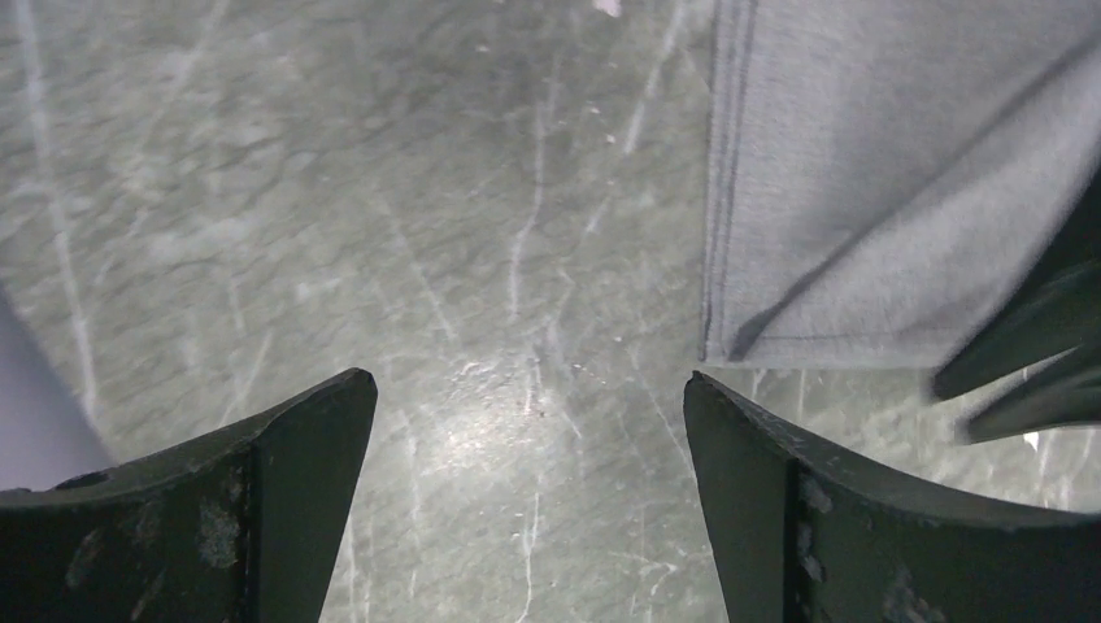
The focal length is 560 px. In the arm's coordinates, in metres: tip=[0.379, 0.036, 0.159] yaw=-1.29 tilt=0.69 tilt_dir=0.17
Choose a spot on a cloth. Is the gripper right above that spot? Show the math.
Cloth: pixel (908, 110)
Where the gripper would land: (512, 290)
Error right in the image ≈ 0.208 m
Error up in the image ≈ 0.095 m
Image right, in the arm's axes = (cos(yaw), sin(yaw)) = (cos(-1.29), sin(-1.29)) = (0.277, -0.961)
Image up, in the arm's axes = (-sin(yaw), cos(yaw)) = (0.961, 0.277)
Move = error right × image right + error up × image up = 0.208 × (0.277, -0.961) + 0.095 × (0.961, 0.277) = (0.149, -0.174) m
Goal = tip + move = (0.379, 0.036) + (0.149, -0.174) = (0.528, -0.138) m
Length of the move = √(0.149² + (-0.174)²) = 0.229 m
Lined up (within 0.02 m)? 0.229 ≥ 0.02, so no
